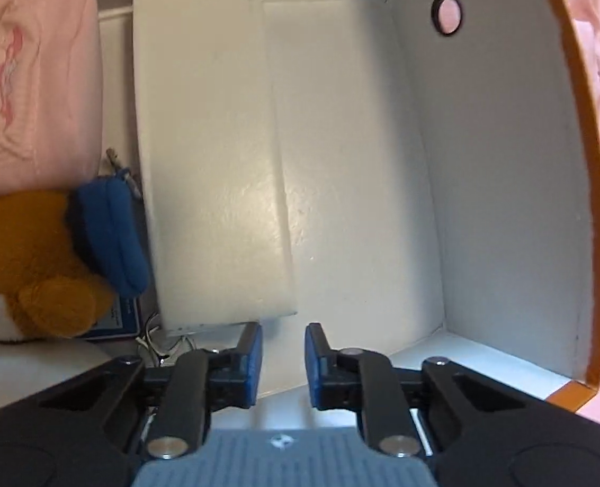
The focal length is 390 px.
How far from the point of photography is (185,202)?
0.499 feet

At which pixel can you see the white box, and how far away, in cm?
(212, 158), 15.4 cm

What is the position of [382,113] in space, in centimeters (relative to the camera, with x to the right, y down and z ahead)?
(4.6, -7.1, 20.7)

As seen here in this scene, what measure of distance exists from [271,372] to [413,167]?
134 millimetres

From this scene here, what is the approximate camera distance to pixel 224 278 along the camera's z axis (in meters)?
0.159

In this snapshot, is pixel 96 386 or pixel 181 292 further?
pixel 181 292

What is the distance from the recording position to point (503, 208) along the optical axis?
0.562 ft

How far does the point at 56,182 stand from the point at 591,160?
0.649 feet

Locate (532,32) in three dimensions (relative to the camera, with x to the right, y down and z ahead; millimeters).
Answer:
(96, -85, 125)

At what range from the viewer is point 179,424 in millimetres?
61

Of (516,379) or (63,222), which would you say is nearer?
(63,222)

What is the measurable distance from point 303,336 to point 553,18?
187 mm

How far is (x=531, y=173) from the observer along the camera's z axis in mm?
150

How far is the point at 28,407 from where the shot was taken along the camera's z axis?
0.056m

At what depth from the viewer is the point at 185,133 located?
0.492ft

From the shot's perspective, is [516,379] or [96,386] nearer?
[96,386]

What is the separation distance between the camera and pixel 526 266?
0.164m

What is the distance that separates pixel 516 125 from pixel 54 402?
0.615 ft
